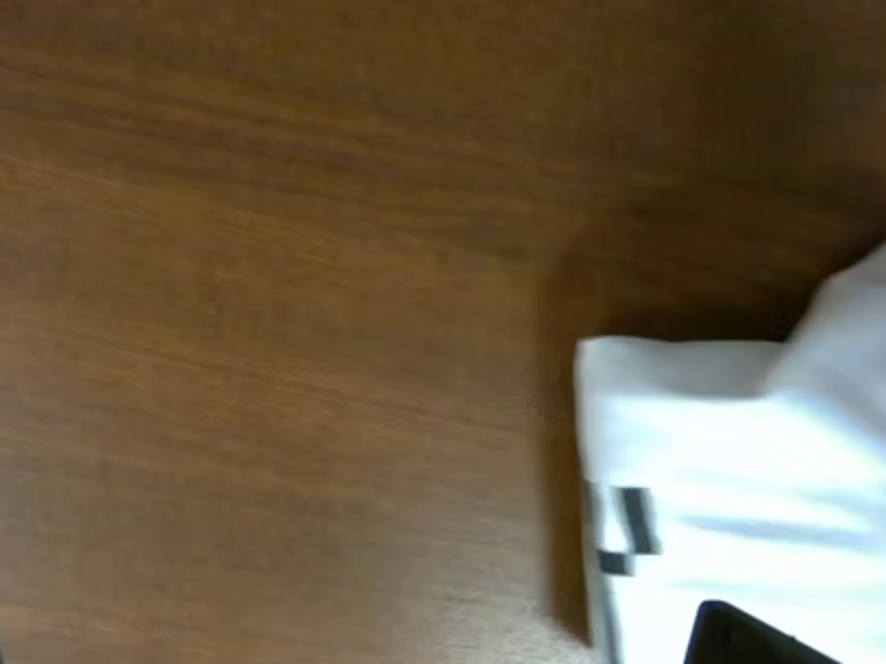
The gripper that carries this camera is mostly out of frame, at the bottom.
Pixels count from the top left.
To get my fingers lined up with the white fabric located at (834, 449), which way and how far do I move sideways?
[1] 0.15 m right [2] 0.15 m left
-> [1]
How far into the scene is the white fabric, counting from the camera?
[1] 0.34 m [2] 0.15 m [3] 0.22 m [4] 0.10 m
-> [3]
